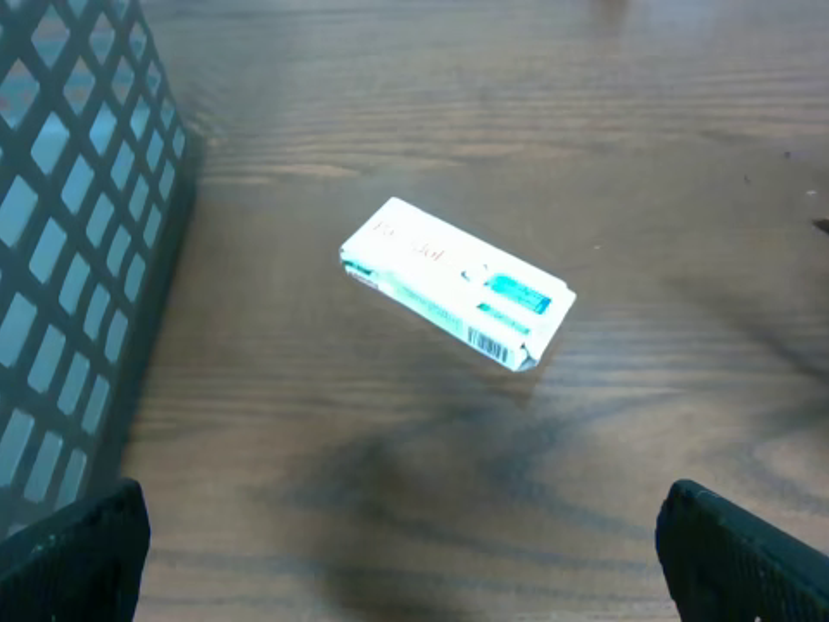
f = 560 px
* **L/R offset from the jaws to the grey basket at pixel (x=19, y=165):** Left by 14.0 cm.
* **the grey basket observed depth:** 20.3 cm.
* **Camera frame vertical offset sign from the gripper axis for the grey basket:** Up.
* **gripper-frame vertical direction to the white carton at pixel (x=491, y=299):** Down.
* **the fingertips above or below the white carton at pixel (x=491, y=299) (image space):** Below.
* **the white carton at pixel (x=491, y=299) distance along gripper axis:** 20.3 cm.
